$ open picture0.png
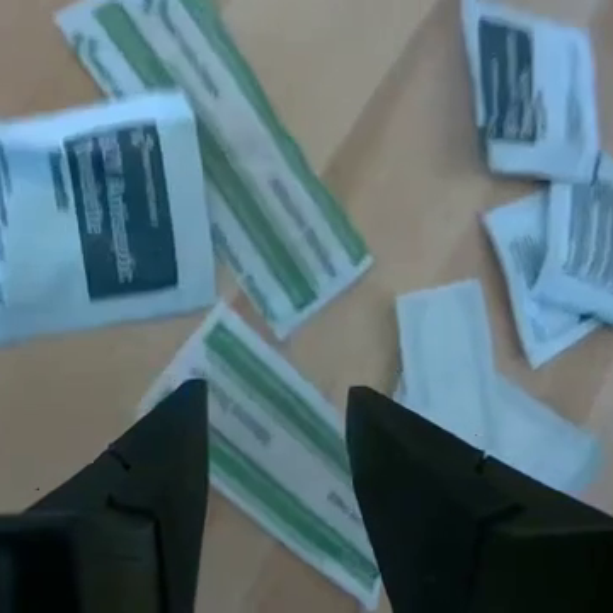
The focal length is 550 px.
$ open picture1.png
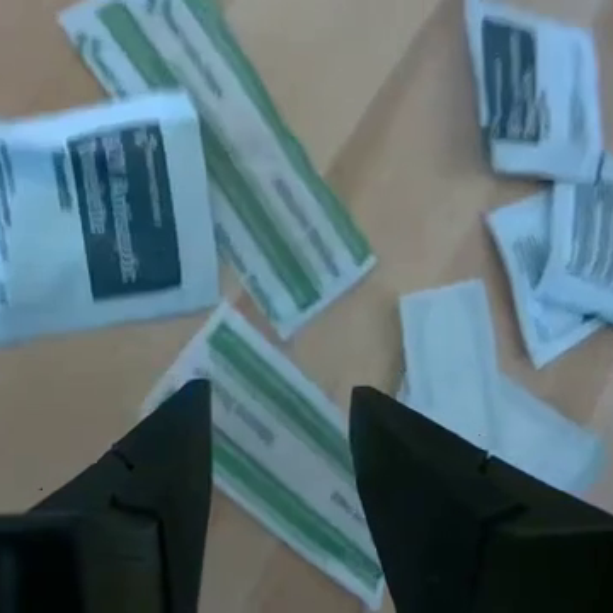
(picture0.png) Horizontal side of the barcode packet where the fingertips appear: left
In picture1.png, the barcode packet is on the right.
